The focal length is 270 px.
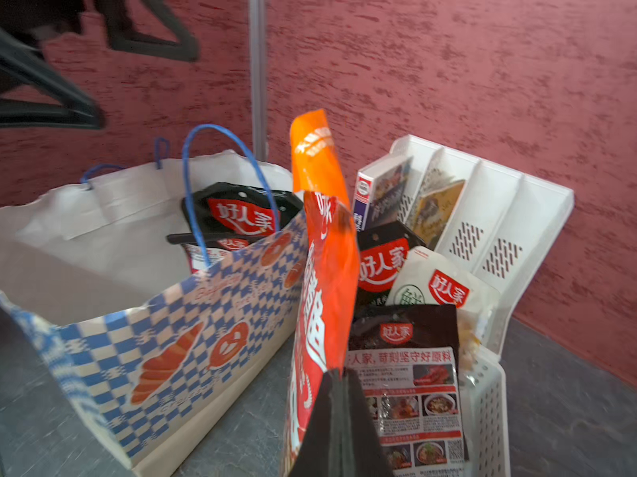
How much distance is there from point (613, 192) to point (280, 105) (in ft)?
2.674

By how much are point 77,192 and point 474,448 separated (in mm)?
579

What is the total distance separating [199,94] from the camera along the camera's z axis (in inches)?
29.61

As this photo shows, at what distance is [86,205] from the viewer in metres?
0.307

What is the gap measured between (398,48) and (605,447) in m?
0.750

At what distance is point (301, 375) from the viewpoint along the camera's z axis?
113 millimetres

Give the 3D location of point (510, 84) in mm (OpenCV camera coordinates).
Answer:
(344, -255, 448)

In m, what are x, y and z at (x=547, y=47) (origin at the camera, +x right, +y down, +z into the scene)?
(0.370, -0.288, 0.400)

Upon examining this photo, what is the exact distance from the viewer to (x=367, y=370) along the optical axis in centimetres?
34.0

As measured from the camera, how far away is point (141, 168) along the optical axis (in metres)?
0.350

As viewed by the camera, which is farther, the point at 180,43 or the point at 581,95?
the point at 581,95

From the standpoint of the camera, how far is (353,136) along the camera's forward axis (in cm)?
71.1

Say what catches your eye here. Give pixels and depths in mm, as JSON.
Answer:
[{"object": "black packets", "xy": [243, 214], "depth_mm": 388}]

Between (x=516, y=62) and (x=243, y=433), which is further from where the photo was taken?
(x=516, y=62)

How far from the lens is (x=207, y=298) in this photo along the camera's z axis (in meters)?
0.237

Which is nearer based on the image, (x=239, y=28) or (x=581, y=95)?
(x=581, y=95)

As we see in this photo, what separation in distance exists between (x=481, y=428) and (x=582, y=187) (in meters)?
0.412

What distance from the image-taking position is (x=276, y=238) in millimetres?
278
